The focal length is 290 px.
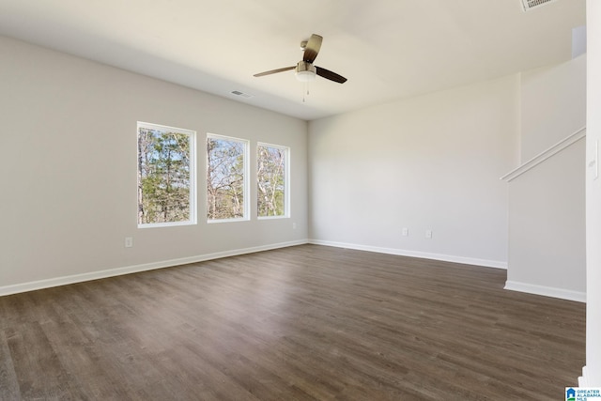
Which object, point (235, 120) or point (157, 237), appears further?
point (235, 120)

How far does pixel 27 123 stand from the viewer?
337cm

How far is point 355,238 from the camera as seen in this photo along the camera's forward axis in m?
6.10

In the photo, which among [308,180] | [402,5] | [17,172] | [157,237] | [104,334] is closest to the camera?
[104,334]

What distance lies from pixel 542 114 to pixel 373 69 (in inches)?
95.3

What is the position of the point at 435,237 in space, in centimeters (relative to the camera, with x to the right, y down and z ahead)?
(233, 63, 503)

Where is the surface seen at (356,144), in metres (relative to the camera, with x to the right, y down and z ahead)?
(1.17, -1.18, 6.10)

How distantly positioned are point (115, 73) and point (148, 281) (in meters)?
2.88

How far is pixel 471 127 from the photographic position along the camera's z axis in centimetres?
467

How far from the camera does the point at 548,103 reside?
4.00 meters

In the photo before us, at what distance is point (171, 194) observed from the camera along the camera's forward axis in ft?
15.5

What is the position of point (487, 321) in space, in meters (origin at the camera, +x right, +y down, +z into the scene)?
(1.61, 1.04, 2.51)

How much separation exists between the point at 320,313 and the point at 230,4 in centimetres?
297

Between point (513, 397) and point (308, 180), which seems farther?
point (308, 180)

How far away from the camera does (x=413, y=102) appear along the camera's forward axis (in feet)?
17.3

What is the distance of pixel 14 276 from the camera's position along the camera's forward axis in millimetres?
3279

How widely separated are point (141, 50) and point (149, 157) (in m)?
1.55

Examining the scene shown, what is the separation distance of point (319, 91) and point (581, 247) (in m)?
3.98

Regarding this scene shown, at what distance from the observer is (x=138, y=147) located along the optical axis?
14.3ft

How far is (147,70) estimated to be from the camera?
163 inches

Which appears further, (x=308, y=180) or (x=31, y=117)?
(x=308, y=180)

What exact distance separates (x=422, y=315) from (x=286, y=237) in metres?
4.09

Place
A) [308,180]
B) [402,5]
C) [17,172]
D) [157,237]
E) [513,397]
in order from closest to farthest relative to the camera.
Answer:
1. [513,397]
2. [402,5]
3. [17,172]
4. [157,237]
5. [308,180]
